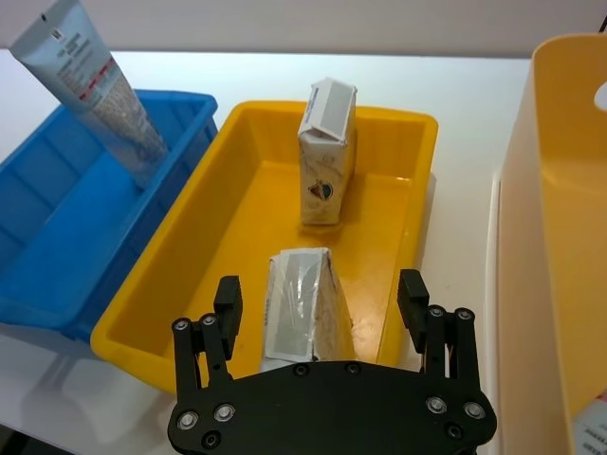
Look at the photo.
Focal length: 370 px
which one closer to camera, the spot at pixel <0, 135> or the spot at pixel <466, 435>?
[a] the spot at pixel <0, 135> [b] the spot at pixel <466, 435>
b
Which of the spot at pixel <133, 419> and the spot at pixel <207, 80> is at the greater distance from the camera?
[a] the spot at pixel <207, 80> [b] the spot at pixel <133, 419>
a
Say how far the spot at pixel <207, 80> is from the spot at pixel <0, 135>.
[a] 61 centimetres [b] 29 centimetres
b
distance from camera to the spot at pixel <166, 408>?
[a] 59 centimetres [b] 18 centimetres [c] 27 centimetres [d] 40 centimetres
c
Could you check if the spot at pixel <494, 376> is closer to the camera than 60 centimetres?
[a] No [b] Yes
b
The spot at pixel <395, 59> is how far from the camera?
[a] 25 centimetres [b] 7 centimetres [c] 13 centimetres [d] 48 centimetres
d
